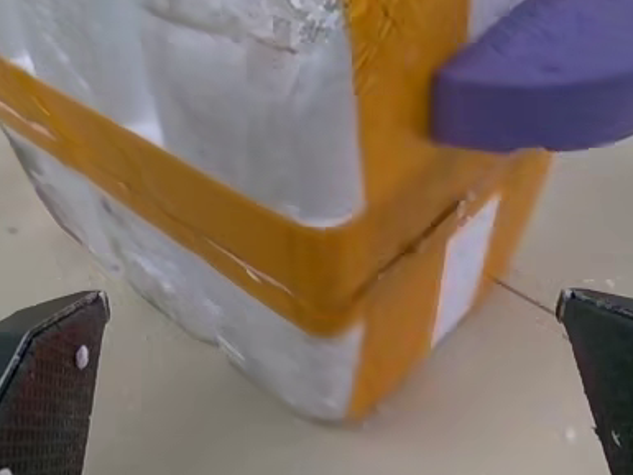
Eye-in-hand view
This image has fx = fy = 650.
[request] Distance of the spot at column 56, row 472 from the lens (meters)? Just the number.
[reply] 0.074
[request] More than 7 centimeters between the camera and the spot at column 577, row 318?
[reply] yep
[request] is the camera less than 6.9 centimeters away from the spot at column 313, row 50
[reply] nope
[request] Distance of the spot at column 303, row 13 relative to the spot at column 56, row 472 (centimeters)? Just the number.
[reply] 8.3
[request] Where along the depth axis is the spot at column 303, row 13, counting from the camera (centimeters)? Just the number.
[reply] 11.4
